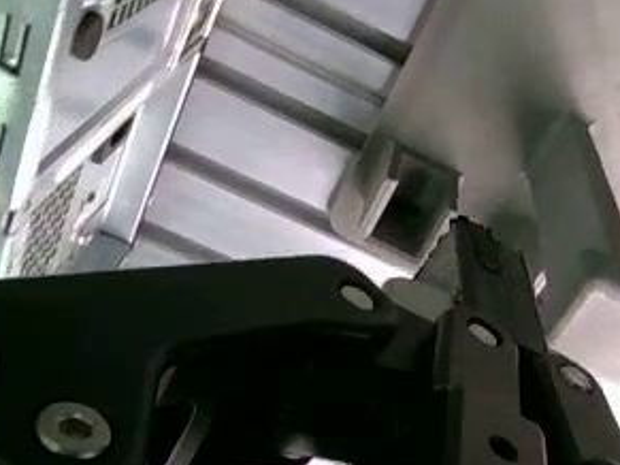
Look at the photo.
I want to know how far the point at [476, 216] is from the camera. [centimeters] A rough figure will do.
35
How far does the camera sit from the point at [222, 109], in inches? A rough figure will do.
14
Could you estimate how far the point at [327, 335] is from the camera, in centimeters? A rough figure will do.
11
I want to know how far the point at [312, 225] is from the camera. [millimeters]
374
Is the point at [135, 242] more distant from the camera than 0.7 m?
nope
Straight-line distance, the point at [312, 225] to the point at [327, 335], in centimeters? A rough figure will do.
26
